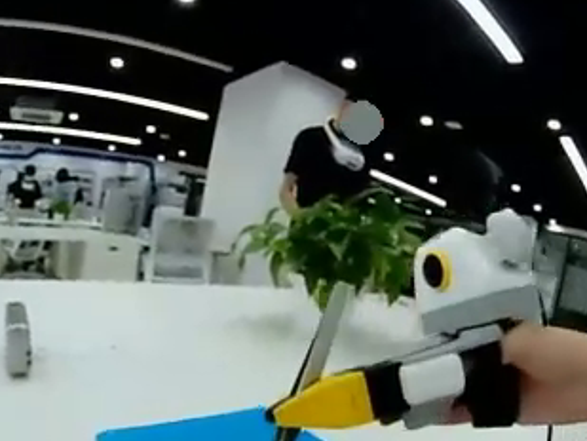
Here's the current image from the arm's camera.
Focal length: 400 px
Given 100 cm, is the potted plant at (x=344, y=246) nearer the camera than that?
Yes
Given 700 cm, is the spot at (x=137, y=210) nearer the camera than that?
Yes
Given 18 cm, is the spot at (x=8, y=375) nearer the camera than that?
No
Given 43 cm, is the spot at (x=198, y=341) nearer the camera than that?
No
